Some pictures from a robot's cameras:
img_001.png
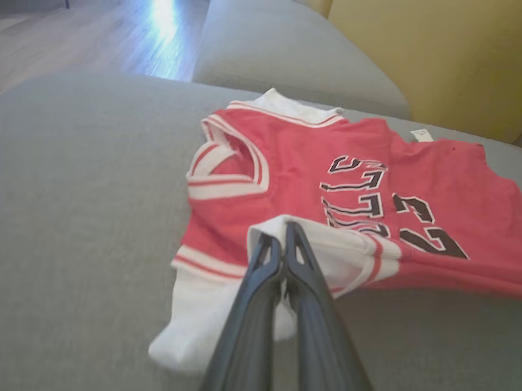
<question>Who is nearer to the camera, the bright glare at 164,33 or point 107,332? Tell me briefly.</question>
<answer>Closer: point 107,332</answer>
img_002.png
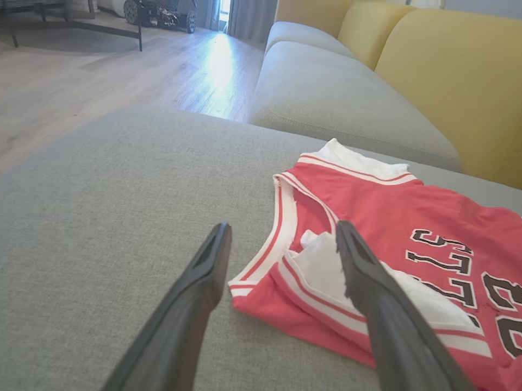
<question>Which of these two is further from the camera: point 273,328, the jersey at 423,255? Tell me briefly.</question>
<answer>The jersey at 423,255.</answer>
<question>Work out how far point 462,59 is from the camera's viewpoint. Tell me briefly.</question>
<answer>Estimated at 79.9 centimeters.</answer>
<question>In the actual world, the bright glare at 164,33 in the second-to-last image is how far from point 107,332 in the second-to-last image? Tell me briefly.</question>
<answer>Just about 205.6 centimeters.</answer>
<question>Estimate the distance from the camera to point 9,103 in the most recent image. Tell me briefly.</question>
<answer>Estimated at 110.9 centimeters.</answer>
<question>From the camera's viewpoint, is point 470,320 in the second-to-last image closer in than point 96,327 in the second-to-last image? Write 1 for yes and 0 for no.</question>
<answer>0</answer>
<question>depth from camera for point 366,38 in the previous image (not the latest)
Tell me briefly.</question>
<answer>103.0 centimeters or so.</answer>
